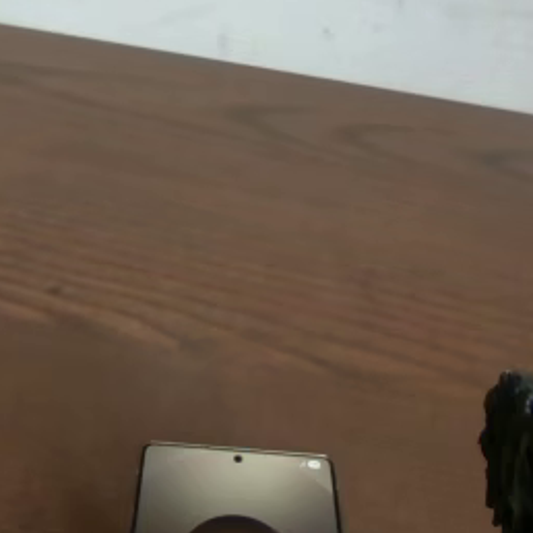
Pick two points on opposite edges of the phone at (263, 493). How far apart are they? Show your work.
True size ~ 7.4 cm
Endpoints: (137, 493), (335, 493)
Size in the image = 335 - 137 = 198 px
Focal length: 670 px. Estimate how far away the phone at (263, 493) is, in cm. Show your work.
Distance = focal length * true size / size in the image = 670 * 7.4 / 198 = 25.0 cm
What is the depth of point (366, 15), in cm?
57.8
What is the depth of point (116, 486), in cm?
25.5
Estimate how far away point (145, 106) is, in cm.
52.1
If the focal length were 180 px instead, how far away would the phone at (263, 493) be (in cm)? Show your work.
Distance = focal length * true size / size in the image = 180 * 7.4 / 198 = 6.7 cm
